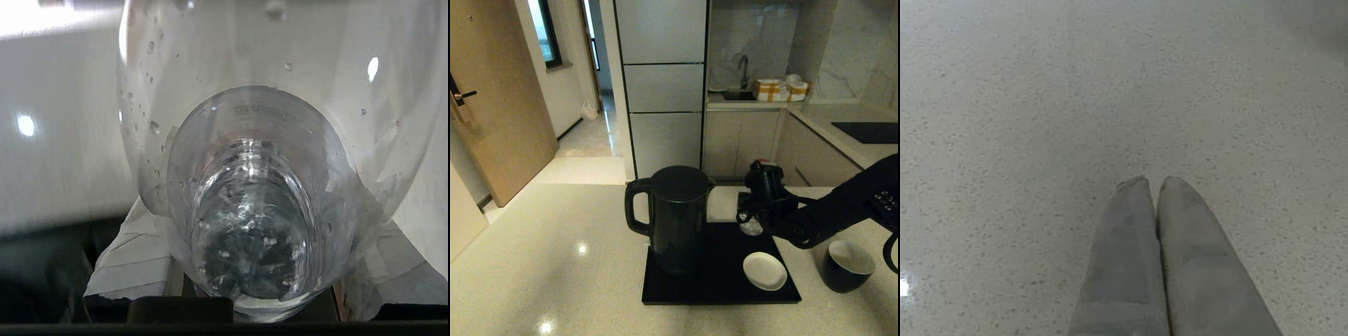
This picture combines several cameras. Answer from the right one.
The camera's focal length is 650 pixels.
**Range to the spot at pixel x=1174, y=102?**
55.2 centimeters, roughly.

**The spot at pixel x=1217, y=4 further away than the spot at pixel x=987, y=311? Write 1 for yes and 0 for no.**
1

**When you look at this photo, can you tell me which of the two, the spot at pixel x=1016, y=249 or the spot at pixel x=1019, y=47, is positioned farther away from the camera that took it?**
It's the spot at pixel x=1019, y=47.

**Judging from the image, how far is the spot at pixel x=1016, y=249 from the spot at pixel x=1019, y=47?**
That's roughly 26.5 centimeters.

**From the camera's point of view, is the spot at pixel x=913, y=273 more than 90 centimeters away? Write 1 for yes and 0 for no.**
0

